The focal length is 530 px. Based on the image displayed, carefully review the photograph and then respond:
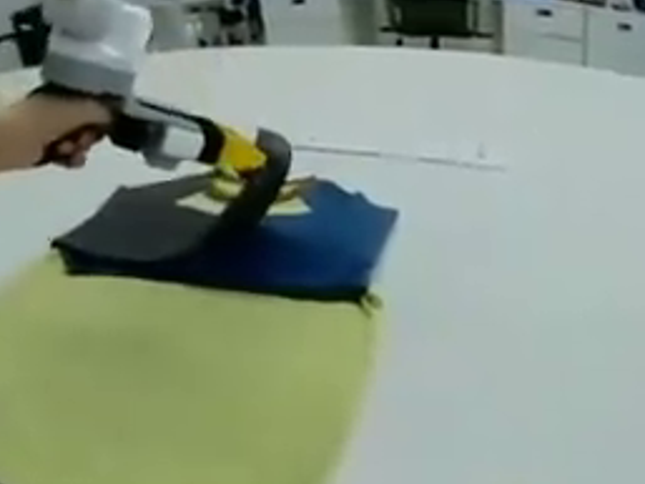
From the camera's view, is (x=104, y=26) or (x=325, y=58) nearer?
(x=104, y=26)

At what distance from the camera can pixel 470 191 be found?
590 millimetres

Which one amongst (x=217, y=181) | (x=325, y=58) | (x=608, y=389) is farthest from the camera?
(x=325, y=58)

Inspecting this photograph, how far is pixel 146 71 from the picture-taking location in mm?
1156

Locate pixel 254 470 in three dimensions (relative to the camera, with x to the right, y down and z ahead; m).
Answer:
(-0.036, 0.137, 0.299)

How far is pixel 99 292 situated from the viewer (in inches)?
17.71

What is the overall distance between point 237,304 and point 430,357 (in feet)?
0.538

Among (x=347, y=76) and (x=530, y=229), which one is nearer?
(x=530, y=229)

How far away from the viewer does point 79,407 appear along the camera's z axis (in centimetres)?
33.6

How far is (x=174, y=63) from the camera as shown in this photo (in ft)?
3.883

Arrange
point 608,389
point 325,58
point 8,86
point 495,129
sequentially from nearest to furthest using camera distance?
point 608,389 < point 495,129 < point 325,58 < point 8,86

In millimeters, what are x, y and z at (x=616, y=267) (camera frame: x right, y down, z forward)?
(293, 17, 465)

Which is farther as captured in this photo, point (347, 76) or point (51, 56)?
point (347, 76)

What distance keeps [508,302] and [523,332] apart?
37 mm

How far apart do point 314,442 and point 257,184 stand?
21.1cm

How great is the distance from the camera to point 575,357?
37.2cm

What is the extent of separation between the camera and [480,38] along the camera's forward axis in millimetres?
3160

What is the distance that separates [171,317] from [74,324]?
0.287 feet

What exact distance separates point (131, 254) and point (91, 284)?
0.165 ft

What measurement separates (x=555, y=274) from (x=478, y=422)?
19.3cm

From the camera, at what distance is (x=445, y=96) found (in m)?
0.872

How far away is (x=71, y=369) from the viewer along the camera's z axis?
1.203 feet

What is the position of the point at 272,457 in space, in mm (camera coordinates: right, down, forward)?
(-26, 131, 307)
